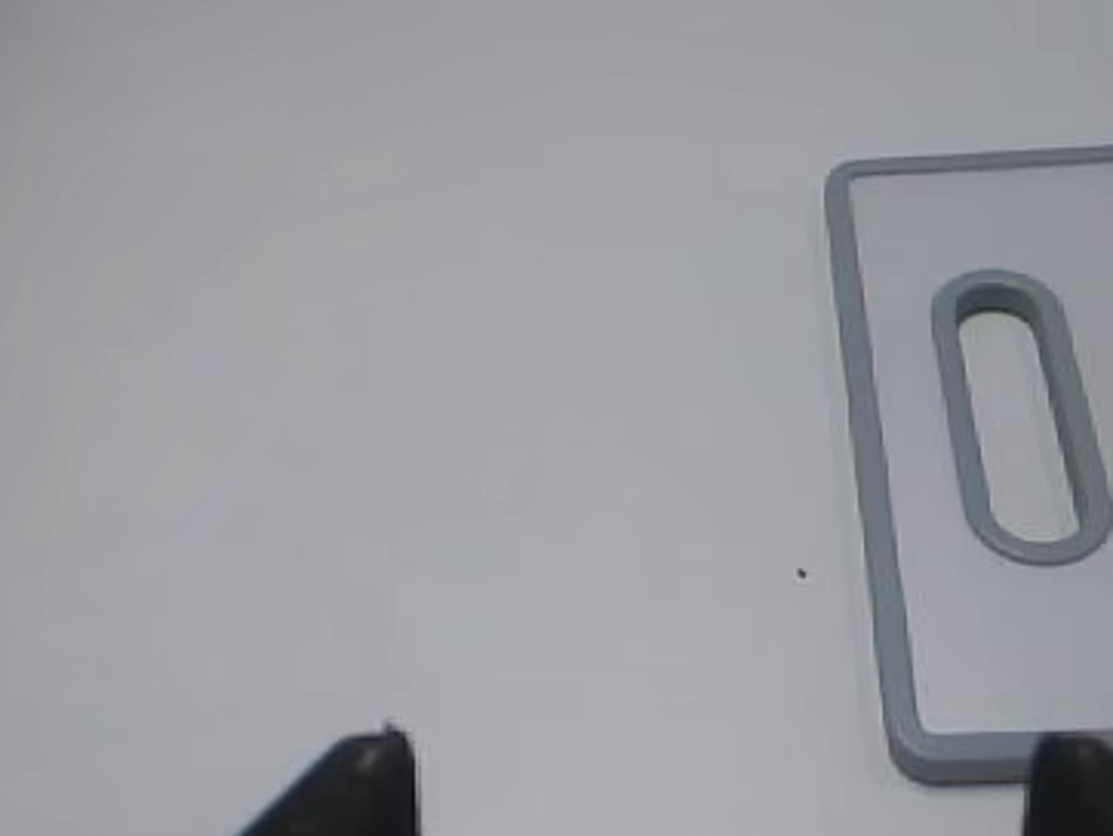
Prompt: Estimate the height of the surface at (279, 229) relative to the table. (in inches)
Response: It's 0.0 inches up.

